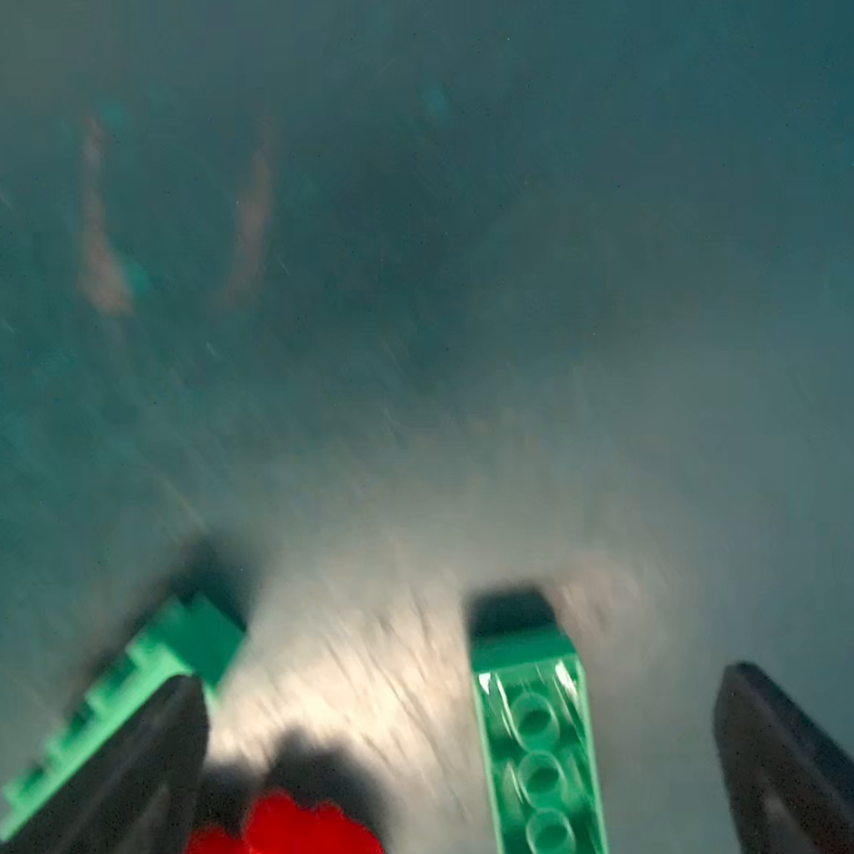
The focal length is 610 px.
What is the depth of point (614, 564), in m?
0.199
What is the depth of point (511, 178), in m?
0.193
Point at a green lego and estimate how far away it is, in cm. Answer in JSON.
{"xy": [532, 695], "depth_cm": 18.4}
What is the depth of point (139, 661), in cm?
16.7
